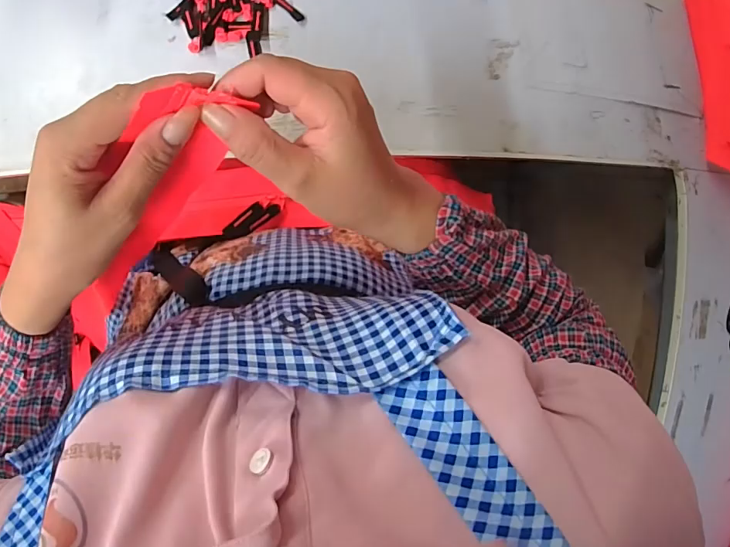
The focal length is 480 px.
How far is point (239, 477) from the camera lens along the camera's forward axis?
0.17 metres

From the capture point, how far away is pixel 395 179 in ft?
0.86

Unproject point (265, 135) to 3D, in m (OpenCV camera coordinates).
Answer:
(-0.045, -0.065, 0.214)

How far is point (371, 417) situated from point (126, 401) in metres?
0.11

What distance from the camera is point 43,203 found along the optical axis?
18.7 cm

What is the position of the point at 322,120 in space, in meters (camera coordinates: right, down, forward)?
(-0.018, -0.072, 0.216)

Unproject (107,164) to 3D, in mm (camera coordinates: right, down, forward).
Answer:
(-123, -54, 202)

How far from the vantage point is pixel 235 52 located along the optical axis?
0.44 meters

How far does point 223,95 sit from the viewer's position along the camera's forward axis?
0.21m

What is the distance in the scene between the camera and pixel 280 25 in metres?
0.44

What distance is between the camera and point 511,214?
1096mm

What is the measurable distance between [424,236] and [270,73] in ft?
0.43

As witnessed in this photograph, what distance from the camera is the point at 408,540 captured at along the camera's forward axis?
0.15m

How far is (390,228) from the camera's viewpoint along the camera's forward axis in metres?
0.27

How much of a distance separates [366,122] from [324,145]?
0.03 m
